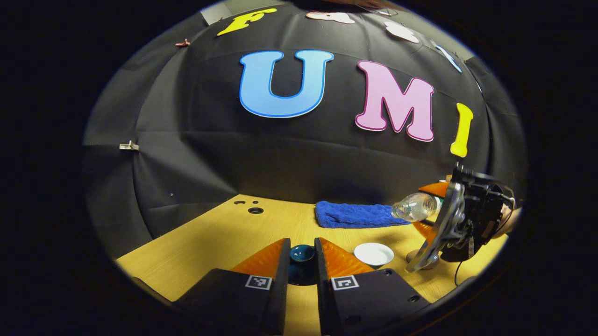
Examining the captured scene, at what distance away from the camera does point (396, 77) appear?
359 mm

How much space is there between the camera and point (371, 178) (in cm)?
50.8

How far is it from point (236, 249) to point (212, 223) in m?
0.144

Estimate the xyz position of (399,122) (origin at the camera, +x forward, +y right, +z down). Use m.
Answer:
(0.416, 0.332, -0.189)

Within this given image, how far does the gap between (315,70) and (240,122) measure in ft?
1.049

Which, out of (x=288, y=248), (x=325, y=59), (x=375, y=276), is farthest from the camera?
(x=325, y=59)

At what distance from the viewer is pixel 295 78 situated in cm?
39.3

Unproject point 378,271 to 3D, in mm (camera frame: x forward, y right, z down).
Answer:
(65, 48, 72)

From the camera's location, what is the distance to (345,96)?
1.351 ft

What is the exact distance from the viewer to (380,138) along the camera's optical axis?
1.468 ft

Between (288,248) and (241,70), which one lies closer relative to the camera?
(288,248)

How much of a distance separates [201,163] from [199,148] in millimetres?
70

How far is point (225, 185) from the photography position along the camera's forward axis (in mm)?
599

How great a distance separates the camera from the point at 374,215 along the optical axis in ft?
1.537

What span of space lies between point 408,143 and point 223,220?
0.673 meters

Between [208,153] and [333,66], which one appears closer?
[333,66]

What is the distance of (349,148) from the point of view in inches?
18.63

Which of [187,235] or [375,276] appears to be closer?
[375,276]

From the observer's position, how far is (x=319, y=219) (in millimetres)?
433

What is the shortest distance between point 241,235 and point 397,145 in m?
0.576

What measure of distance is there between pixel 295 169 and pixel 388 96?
1.454 ft

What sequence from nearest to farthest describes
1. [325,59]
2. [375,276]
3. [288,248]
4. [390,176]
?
1. [375,276]
2. [288,248]
3. [325,59]
4. [390,176]

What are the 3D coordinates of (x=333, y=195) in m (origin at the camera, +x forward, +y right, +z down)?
(0.556, 0.116, 0.105)
